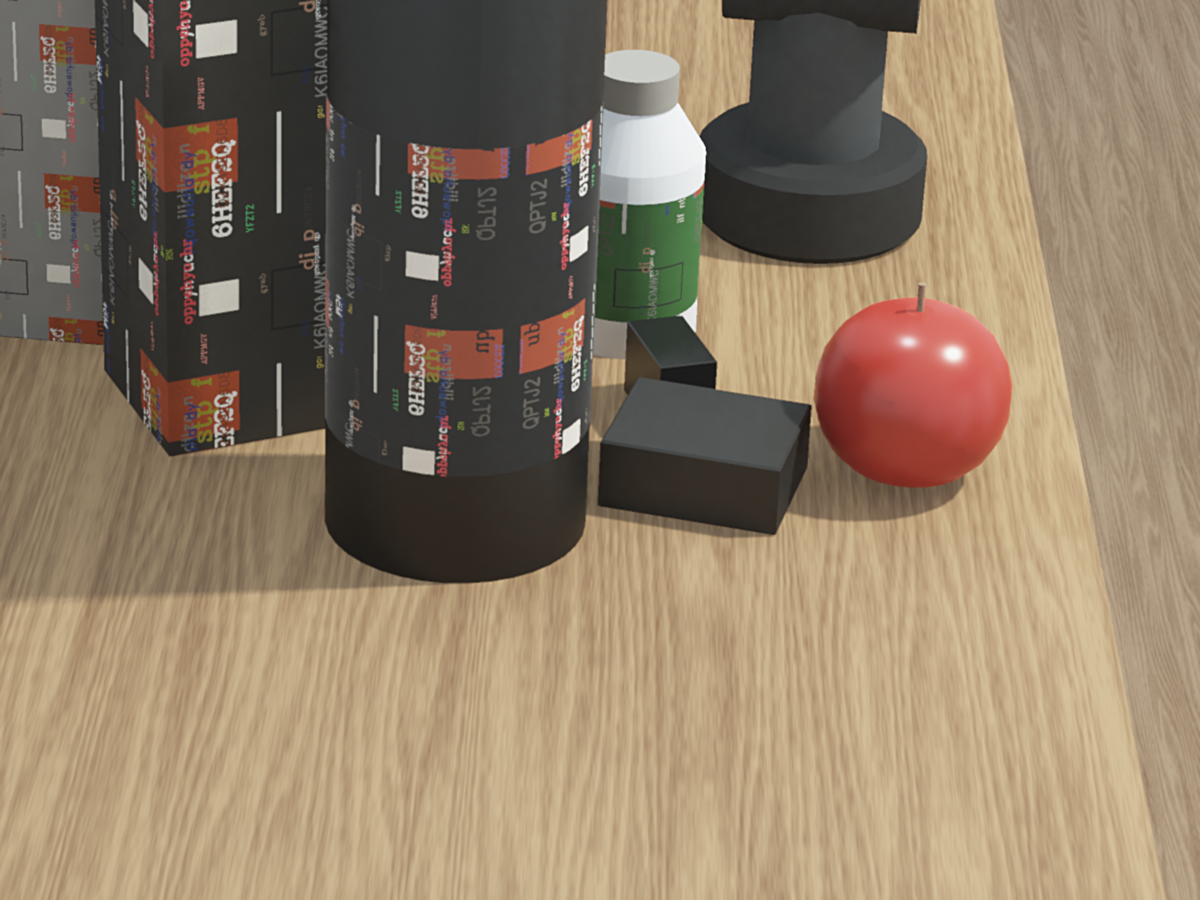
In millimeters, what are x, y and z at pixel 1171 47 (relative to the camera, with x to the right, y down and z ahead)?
(608, -428, 4096)

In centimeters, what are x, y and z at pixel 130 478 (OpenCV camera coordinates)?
(-16.0, 1.0, 131.2)

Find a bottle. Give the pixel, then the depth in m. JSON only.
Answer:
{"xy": [646, 200], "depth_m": 1.375}

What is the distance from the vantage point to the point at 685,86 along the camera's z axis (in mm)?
1630

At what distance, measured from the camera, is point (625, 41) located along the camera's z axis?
1.671 metres

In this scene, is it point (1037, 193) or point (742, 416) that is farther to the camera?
point (1037, 193)

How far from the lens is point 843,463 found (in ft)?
4.400

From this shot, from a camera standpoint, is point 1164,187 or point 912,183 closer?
point 912,183

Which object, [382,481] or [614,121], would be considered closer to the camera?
[382,481]

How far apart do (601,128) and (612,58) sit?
164mm

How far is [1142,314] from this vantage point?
352.5 cm

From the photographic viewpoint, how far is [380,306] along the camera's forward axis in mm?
1218

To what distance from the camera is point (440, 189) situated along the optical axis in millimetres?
1191

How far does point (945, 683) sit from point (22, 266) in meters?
0.386

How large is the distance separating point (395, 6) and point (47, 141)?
23.6 centimetres

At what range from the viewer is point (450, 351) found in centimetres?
121.8

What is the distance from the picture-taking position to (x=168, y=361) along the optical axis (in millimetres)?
1308

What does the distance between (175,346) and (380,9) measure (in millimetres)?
184
